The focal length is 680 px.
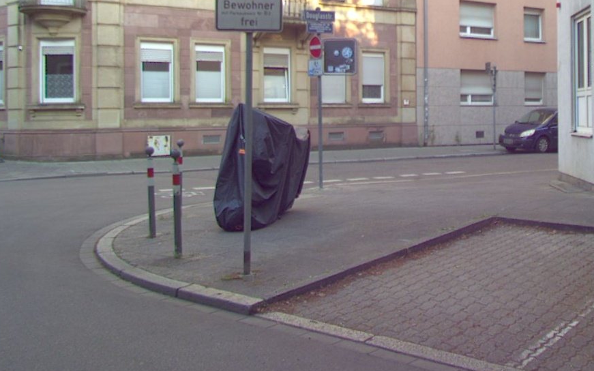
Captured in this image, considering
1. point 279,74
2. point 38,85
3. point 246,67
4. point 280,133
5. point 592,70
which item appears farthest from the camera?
point 279,74

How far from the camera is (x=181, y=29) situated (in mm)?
21604

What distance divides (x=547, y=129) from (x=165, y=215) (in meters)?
17.2

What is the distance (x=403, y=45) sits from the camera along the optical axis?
81.9 feet

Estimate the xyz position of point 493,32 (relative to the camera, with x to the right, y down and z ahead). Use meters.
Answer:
(8.18, -6.13, 27.05)

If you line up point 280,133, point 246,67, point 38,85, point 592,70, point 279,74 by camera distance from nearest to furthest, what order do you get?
point 280,133, point 592,70, point 38,85, point 246,67, point 279,74

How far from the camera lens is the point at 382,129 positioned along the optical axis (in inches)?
981

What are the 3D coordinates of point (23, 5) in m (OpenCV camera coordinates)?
(-7.85, -5.12, 20.50)

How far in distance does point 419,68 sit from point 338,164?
6.48 meters

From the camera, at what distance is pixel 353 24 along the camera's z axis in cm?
2414

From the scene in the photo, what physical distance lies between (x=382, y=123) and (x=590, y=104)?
14107mm

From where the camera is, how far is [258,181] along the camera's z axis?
867 cm

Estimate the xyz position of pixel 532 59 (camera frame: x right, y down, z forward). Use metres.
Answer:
(10.10, -5.17, 27.83)

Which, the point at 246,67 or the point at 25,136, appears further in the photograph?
the point at 246,67

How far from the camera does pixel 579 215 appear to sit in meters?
8.29

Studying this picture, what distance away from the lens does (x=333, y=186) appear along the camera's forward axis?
14.8m

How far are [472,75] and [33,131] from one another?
1607cm

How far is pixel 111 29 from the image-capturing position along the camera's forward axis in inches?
812

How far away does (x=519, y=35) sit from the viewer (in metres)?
27.5

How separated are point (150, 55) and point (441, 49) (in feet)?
36.3

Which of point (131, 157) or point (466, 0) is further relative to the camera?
point (466, 0)

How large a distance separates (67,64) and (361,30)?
10376 mm
